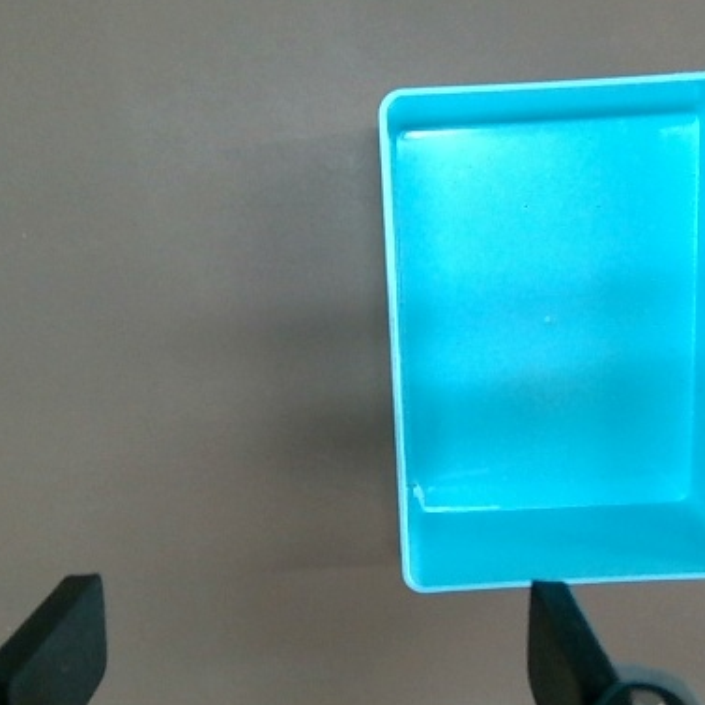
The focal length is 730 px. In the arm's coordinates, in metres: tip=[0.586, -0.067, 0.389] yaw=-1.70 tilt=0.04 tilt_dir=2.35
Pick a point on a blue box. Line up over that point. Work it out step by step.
Blue box: pixel (584, 230)
Going straight down, the gripper lands at: (365, 337)
Offset right in the image: about 0.162 m
Offset up in the image: about 0.078 m
Image right, in the arm's axes = (cos(yaw), sin(yaw)) = (cos(-1.70), sin(-1.70)) = (-0.129, -0.992)
Image up, in the arm's axes = (-sin(yaw), cos(yaw)) = (0.992, -0.129)
Move = offset right * image right + offset up * image up = 0.162 * (-0.129, -0.992) + 0.078 * (0.992, -0.129) = (0.056, -0.171) m
Target = tip + move = (0.586, -0.067) + (0.056, -0.171) = (0.642, -0.238) m
Length of the move = sqrt(0.056^2 + (-0.171)^2) = 0.180 m
Lined up already (within 0.02 m)? 0.180 >= 0.02, so no
